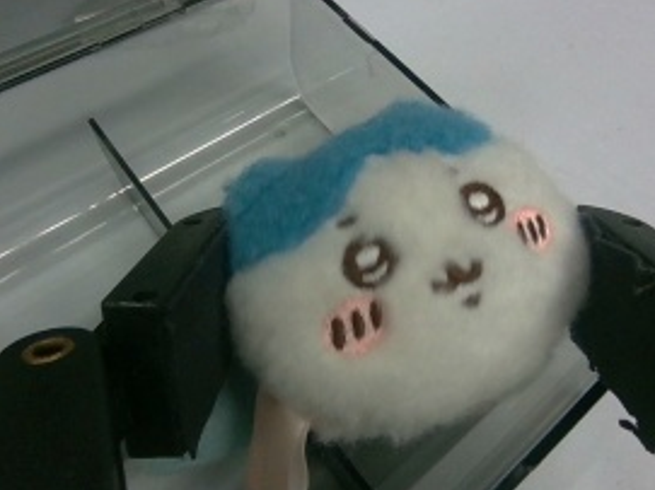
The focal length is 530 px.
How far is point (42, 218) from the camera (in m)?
0.14
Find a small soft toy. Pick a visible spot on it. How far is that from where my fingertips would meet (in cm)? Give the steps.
Where the fingertips would meet: at (400, 259), depth ≈ 11.4 cm
Small soft toy: at (407, 288), depth ≈ 6.7 cm
Ahead = object depth − fingertip depth = 6.7 − 11.4 = -4.7 cm
Right of the fingertips ≈ -0.3 cm
Down from the fingertips ≈ 0.1 cm
Straight-line distance = √(ahead² + right² + down²) = √((-4.7)² + (-0.3)² + 0.1²) = 4.7 cm
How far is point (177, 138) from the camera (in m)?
0.16
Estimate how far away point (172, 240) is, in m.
0.08
